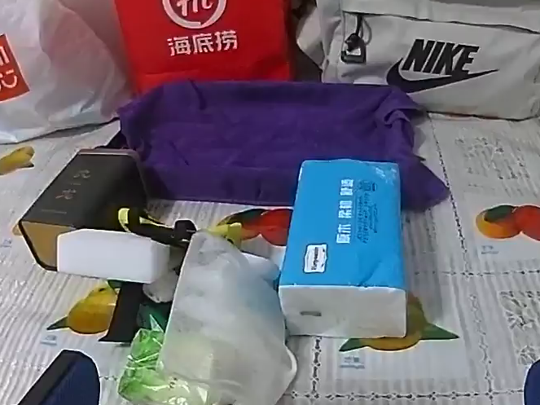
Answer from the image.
How far off is the purple towel @ (209, 141) from whoever took this picture? Measure in millimeters.

597

Can you estimate how wide the blue tissue pack actually is? Measure in millimeters.

84

How far is the purple towel @ (209, 141) located from the blue tissue pack @ (340, 274)? Measure in millimeters.

319

